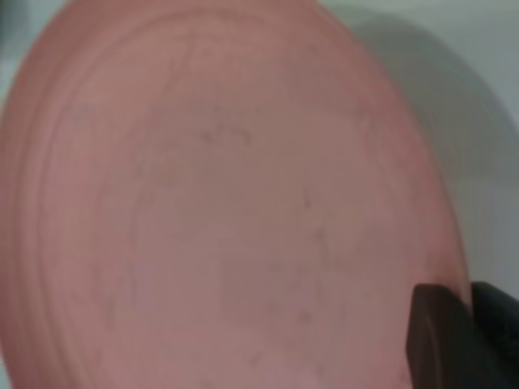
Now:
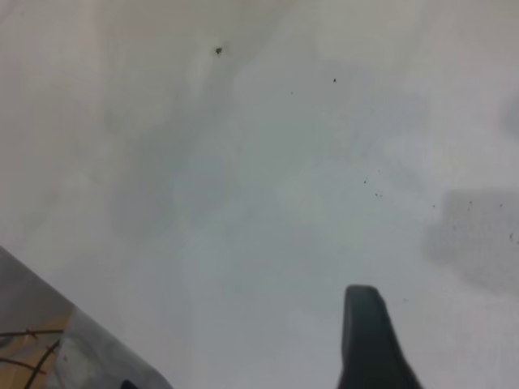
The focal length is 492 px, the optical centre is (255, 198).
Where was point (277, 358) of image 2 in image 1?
out of view
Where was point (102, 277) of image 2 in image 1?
out of view
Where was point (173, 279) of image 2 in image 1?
out of view
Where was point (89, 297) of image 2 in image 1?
out of view
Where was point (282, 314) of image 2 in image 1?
out of view
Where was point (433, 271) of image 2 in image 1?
out of view
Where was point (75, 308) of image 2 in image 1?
out of view
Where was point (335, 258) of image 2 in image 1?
out of view
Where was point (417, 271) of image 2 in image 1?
out of view
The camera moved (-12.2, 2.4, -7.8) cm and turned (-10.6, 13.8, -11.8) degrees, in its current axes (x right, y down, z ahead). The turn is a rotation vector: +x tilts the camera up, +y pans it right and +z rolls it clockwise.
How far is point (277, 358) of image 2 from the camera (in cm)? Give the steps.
In image 1: out of view, so can't triangulate
Estimated depth ≈ 34.4 cm
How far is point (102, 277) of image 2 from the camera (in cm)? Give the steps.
In image 1: out of view, so can't triangulate
Estimated depth ≈ 40.1 cm
